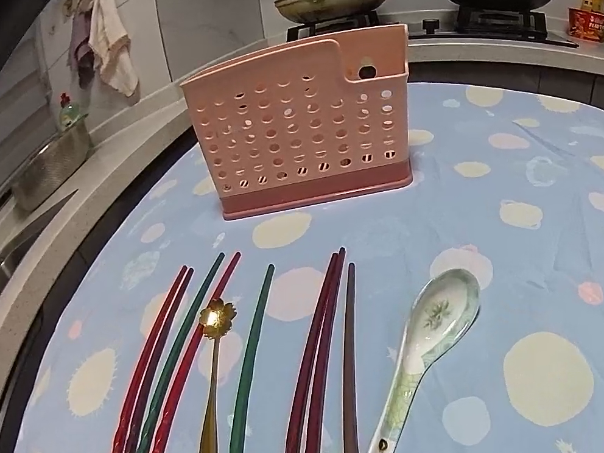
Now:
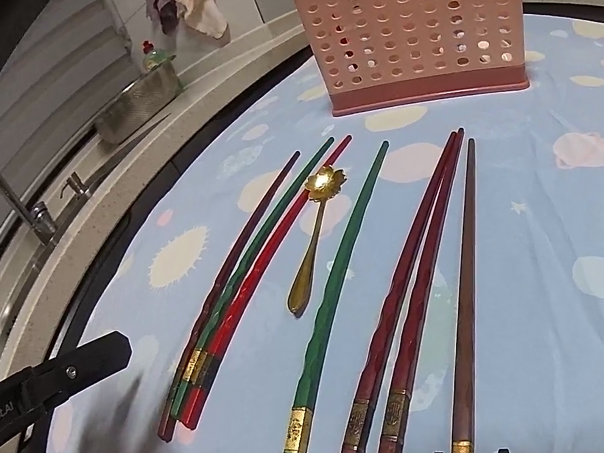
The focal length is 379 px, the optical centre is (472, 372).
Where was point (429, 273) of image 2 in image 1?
[317, 433]
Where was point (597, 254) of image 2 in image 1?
[467, 400]
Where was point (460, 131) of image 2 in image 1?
[340, 252]
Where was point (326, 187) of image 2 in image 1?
[217, 325]
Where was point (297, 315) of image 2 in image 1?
out of view
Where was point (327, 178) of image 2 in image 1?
[218, 314]
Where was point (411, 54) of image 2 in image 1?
[295, 157]
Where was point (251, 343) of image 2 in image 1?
out of view
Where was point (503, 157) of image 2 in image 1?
[381, 286]
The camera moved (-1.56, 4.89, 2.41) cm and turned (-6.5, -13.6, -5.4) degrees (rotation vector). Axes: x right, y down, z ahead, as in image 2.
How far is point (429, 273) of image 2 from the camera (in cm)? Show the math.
Match in image 1: (317, 433)
Lens distortion: too large to triangulate
Depth by eye ≈ 16.7 cm
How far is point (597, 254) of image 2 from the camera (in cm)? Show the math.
Match in image 1: (467, 400)
Lens distortion: too large to triangulate
Depth by eye ≈ 16.2 cm
